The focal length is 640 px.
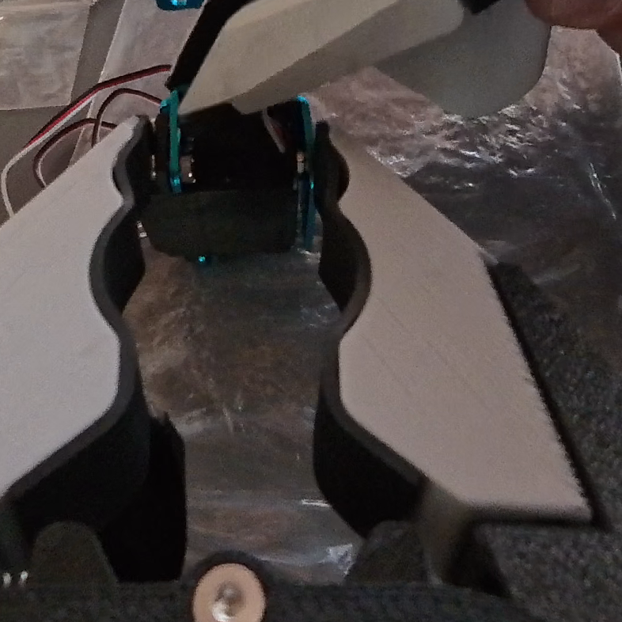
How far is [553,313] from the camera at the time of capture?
0.299ft

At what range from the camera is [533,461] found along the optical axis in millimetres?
74

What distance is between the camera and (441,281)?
0.09 m

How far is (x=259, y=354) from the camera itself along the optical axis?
178 mm

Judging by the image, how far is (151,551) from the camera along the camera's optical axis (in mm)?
161

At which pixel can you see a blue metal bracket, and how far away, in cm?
(171, 138), 13.5 cm

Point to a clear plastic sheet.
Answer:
[506, 170]

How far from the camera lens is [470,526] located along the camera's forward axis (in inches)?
2.76

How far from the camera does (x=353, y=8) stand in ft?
0.34

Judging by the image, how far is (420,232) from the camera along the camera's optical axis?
10.2 centimetres

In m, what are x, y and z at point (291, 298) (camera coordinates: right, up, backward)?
(-0.006, 0.005, -0.183)

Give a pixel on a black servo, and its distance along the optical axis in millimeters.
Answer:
(218, 195), 141 millimeters
